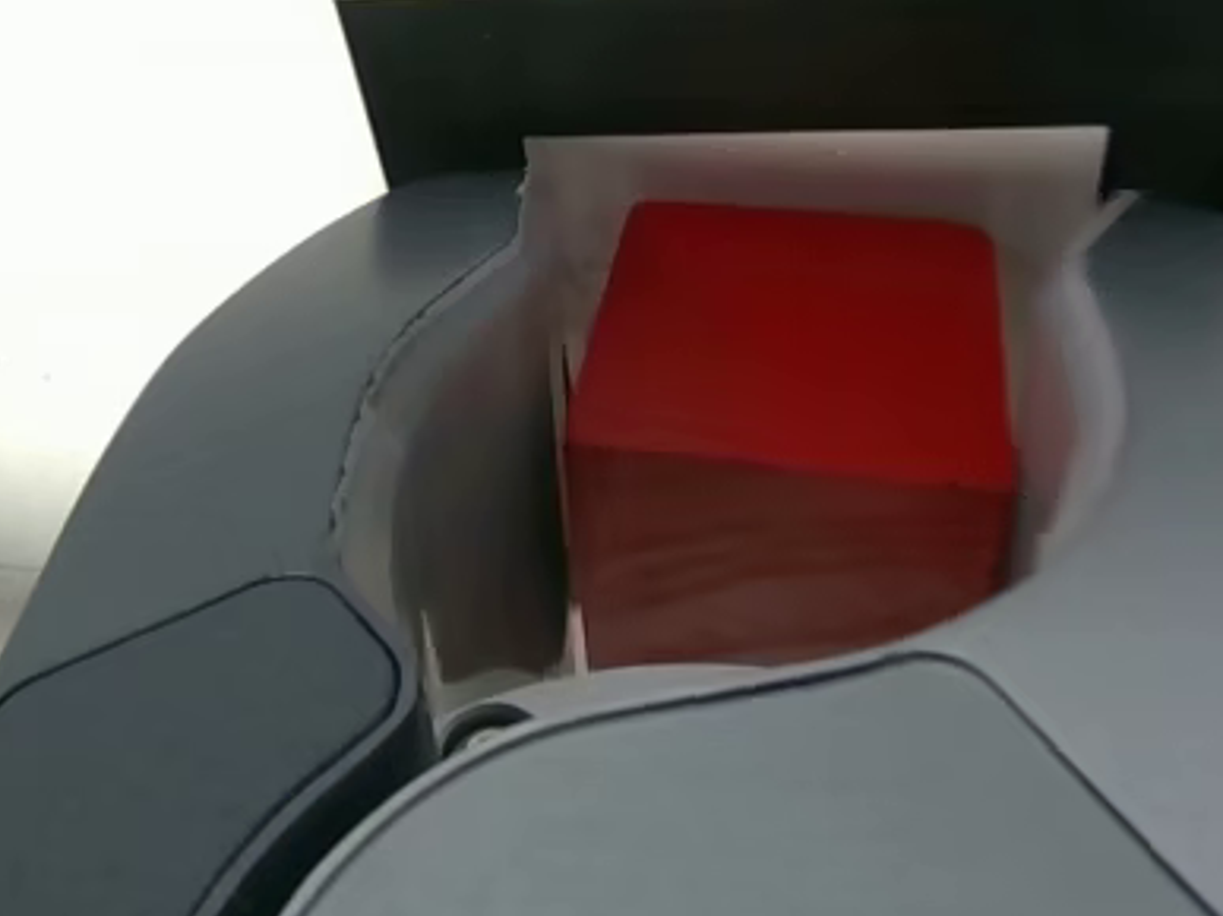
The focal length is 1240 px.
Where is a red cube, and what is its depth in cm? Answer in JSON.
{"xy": [785, 427], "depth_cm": 11.1}
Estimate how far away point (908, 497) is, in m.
0.106
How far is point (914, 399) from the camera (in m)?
0.112
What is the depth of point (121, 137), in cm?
15.3
